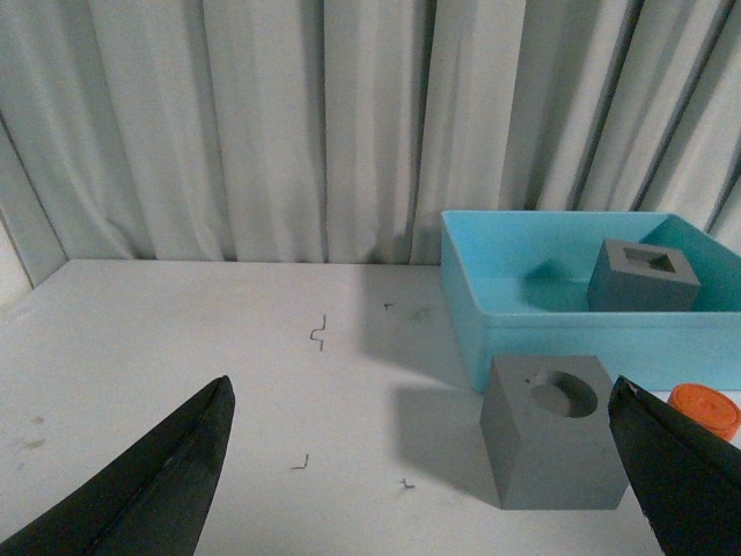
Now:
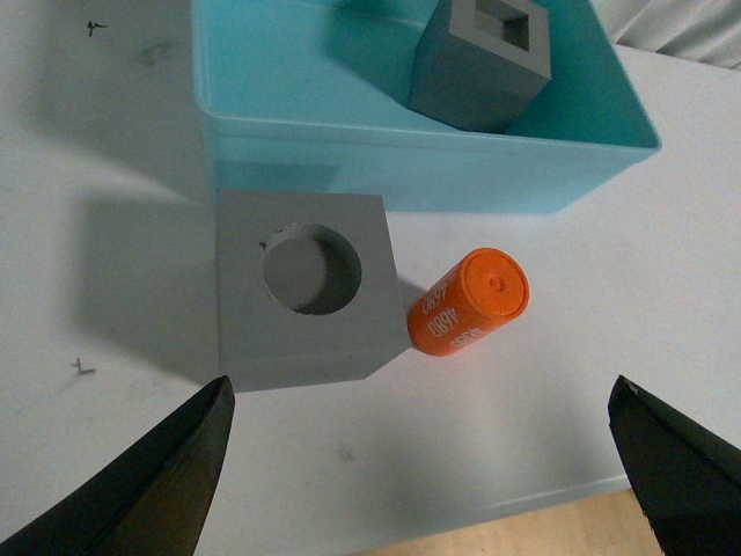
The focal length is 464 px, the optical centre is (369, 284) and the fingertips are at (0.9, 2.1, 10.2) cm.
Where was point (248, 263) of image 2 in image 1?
[521, 389]
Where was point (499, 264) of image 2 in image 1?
[703, 393]
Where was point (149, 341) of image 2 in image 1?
[446, 470]
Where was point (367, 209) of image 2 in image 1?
[589, 362]
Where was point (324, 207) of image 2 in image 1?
[560, 362]
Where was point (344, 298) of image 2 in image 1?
[588, 411]
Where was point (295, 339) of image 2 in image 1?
[565, 429]
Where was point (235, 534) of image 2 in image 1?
out of view
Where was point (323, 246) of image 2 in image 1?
[564, 390]
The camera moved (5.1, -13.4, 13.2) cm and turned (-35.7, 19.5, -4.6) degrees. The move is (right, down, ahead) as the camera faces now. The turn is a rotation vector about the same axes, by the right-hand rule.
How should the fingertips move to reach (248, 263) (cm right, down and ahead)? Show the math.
Same point in image 1: (521, 389)
Lens distortion: small
Without the rotation = (521, 389) rotated by (35.7, -19.5, 4.6) degrees = (360, 93)
Shift in y = 93 - 263 = -170 px
Pixels from centre = 93 - 284 = -191 px
Depth = (focal length * move down - pixels from centre * move ahead) / shift = (464 * (-13.4) - (-191) * 13.2) / (-170) = (-6217.6 - (-2521.2)) / (-170) = -3696.4 / (-170) = 21.7 cm
Right of the camera = (x - centre x) * depth / focal length = (248 - 369) * 21.7 / 464 = -5.7 cm
Down from the camera = (y - centre y) * depth / focal length = (263 - 284) * 21.7 / 464 = -1.0 cm
Offset = (right, down, depth) - fingertips = (-5.7, -1.0, 21.7) - (0.9, 2.1, 10.2) = (-6.6, -3.1, 11.5) cm
Between the fingers? no
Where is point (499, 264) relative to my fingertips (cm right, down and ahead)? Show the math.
Same point in image 1: (703, 393)
Lens distortion: small
Without the rotation = (703, 393) rotated by (35.7, -19.5, 4.6) degrees = (512, 114)
Shift in y = 114 - 264 = -150 px
Pixels from centre = 114 - 284 = -170 px
Depth = (focal length * move down - pixels from centre * move ahead) / shift = (464 * (-13.4) - (-170) * 13.2) / (-150) = (-6217.6 - (-2244)) / (-150) = -3973.6 / (-150) = 26.5 cm
Right of the camera = (x - centre x) * depth / focal length = (499 - 369) * 26.5 / 464 = 7.4 cm
Down from the camera = (y - centre y) * depth / focal length = (264 - 284) * 26.5 / 464 = -1.1 cm
Offset = (right, down, depth) - fingertips = (7.4, -1.1, 26.5) - (0.9, 2.1, 10.2) = (6.5, -3.2, 16.3) cm
Between the fingers? no
